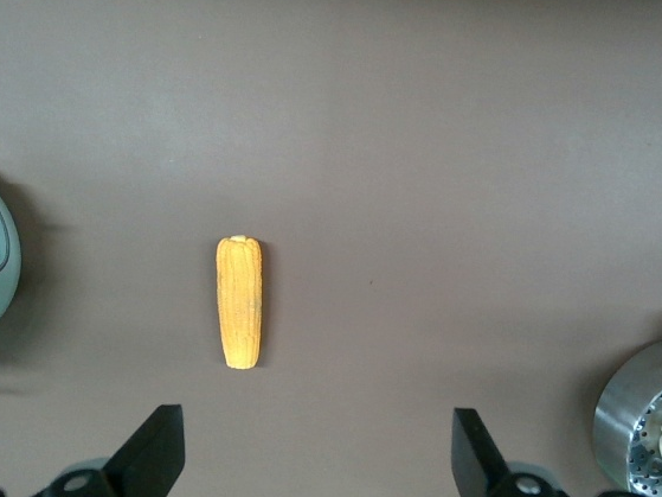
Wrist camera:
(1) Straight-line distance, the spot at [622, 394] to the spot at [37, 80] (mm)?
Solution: 779
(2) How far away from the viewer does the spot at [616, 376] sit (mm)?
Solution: 529
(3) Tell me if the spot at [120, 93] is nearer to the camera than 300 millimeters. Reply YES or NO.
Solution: NO.
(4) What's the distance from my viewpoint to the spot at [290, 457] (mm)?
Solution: 583
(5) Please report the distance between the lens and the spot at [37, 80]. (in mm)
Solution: 559
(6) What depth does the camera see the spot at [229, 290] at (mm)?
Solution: 523
